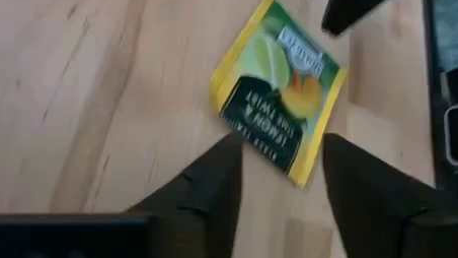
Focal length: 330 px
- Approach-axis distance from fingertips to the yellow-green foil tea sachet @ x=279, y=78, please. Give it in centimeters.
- 5.4 cm
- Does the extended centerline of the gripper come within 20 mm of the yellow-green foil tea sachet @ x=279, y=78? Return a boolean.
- true
